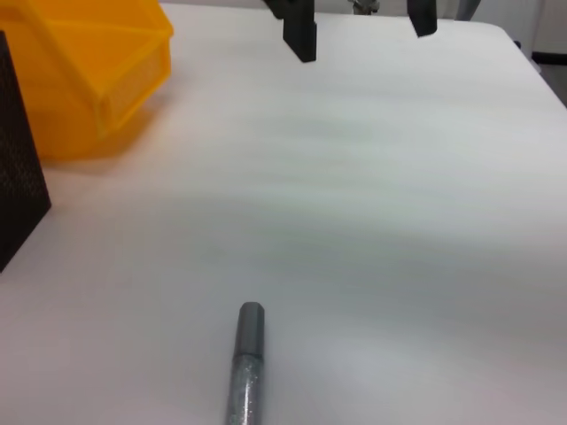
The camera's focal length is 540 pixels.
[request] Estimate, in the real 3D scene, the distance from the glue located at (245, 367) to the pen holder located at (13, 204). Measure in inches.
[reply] around 6.4 in
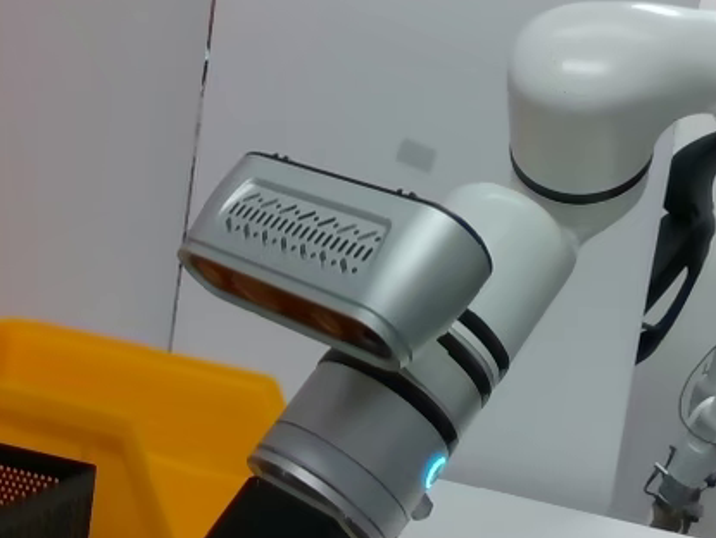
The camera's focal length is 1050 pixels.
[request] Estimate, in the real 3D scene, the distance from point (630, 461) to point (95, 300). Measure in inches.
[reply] around 76.2 in
